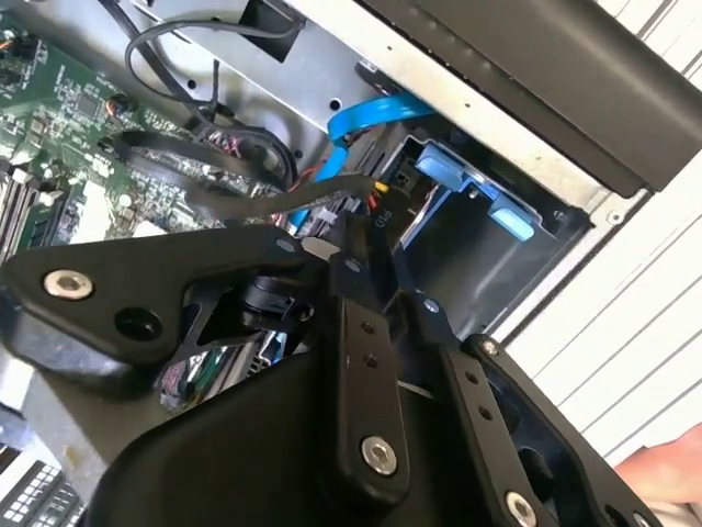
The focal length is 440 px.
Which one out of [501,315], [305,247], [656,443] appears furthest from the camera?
[656,443]

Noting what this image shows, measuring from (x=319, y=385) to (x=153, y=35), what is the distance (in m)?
0.182

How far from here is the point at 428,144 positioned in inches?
5.83

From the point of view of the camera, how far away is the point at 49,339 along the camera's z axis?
0.064 meters

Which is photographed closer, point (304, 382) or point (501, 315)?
point (304, 382)

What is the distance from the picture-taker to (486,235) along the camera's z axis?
0.720ft

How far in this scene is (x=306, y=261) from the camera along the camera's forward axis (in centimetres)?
11.6

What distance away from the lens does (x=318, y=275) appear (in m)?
0.115

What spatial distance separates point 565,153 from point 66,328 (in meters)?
0.136

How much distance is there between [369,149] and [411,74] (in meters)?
0.047

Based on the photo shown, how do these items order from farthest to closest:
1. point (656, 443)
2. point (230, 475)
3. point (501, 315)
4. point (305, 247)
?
point (656, 443) → point (501, 315) → point (305, 247) → point (230, 475)

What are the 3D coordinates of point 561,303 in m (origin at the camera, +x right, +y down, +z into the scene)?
(0.168, 0.033, 0.343)

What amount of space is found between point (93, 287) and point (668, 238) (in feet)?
1.204

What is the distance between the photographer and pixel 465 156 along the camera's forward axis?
0.490 ft

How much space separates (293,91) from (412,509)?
0.580 feet

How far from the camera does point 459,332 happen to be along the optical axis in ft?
0.626

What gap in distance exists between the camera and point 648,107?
0.417 feet

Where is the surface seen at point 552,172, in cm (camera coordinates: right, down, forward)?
(6.4, -2.8, 13.6)

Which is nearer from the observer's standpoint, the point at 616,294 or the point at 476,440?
the point at 476,440

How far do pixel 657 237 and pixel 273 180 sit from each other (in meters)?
0.280

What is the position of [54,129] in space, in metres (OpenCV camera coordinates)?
(-0.198, -0.089, 0.288)

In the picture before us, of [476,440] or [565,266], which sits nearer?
[476,440]

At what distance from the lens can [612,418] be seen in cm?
38.6
